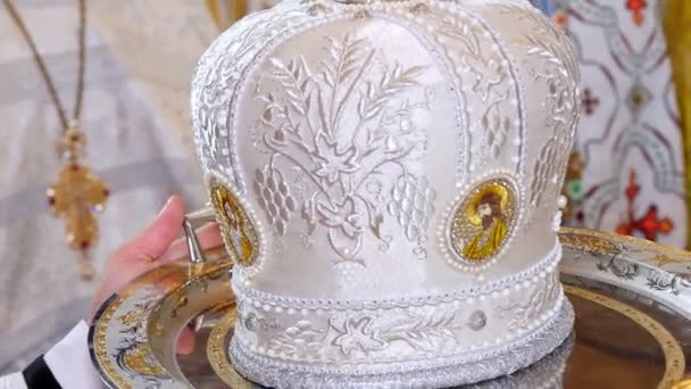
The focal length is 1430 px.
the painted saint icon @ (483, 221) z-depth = 781 millimetres.
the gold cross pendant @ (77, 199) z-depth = 1205 millimetres.
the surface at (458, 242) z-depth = 777 millimetres.
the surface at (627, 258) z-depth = 927 millimetres.
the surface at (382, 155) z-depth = 752 millimetres.
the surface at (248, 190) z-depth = 785 millimetres.
